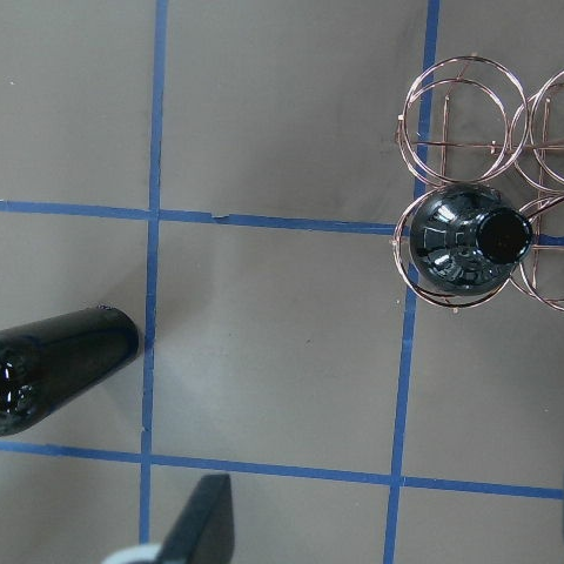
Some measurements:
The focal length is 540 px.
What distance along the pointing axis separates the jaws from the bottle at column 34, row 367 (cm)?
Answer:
~20.6 cm
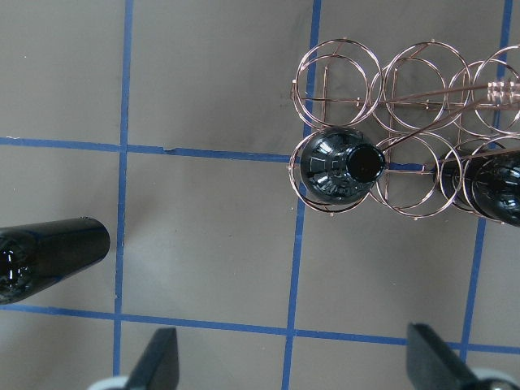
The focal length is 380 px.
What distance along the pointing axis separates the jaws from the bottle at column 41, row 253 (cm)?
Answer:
~20.5 cm
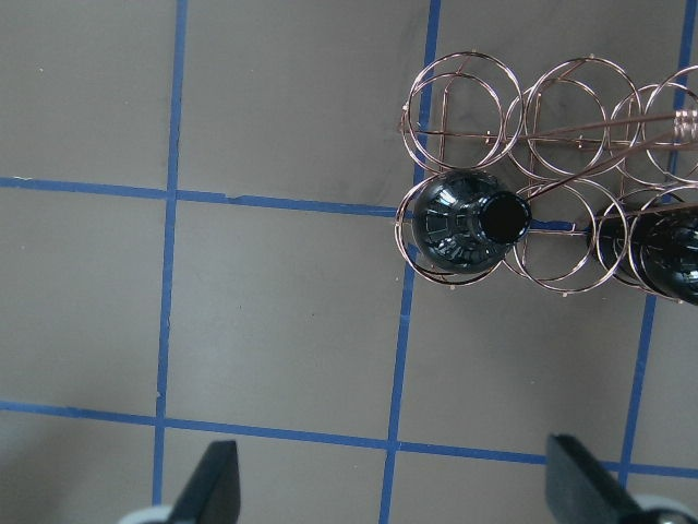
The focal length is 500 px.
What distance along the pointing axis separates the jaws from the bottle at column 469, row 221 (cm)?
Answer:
~11.1 cm
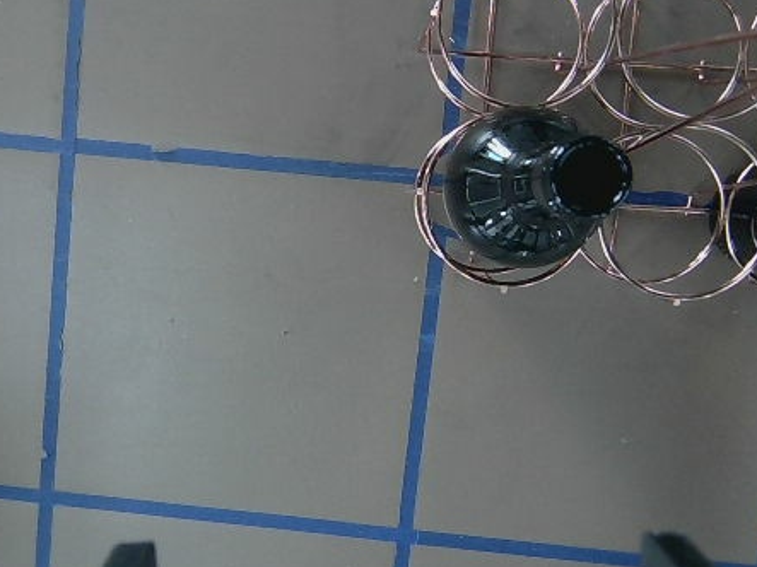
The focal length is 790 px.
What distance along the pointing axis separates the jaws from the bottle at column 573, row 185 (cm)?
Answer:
~9.6 cm
